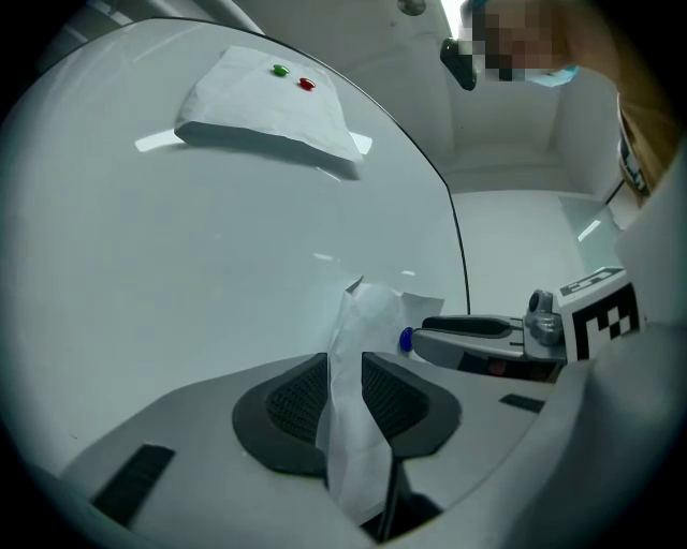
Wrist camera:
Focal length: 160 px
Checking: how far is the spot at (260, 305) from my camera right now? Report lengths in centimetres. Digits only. 9.7
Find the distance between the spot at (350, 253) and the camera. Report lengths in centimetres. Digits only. 15.4
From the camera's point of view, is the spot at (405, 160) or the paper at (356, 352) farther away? spot at (405, 160)
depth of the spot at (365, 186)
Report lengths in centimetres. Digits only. 19.3
